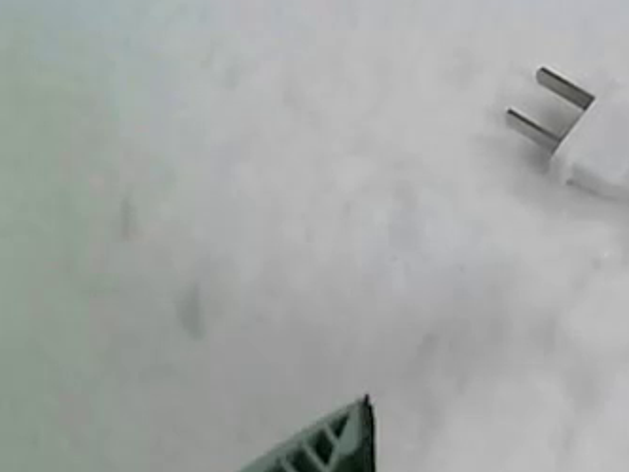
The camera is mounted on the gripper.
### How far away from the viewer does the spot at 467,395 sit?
16.0 centimetres

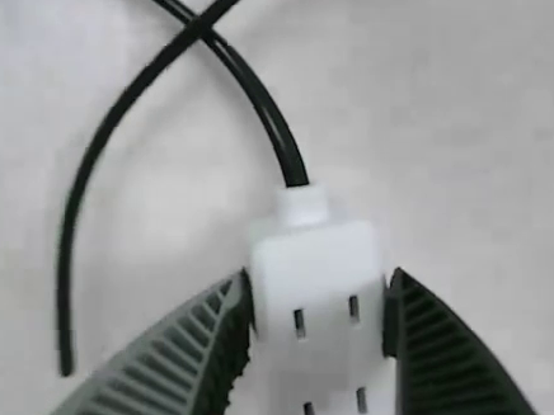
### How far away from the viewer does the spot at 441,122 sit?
12.3 centimetres

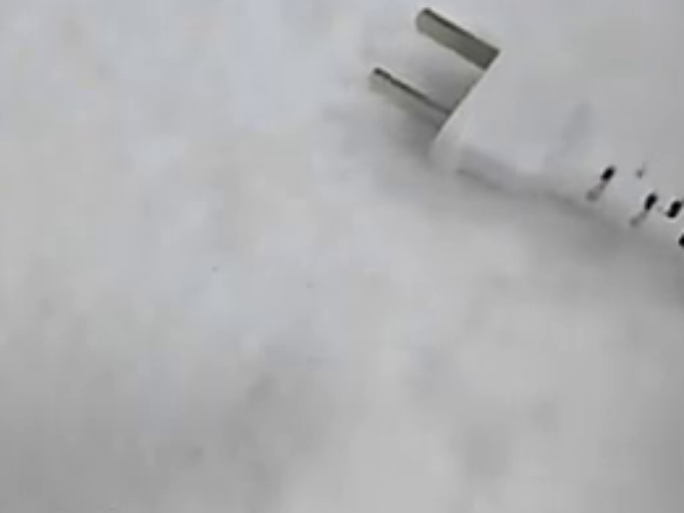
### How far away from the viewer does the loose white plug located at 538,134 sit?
16.9 centimetres

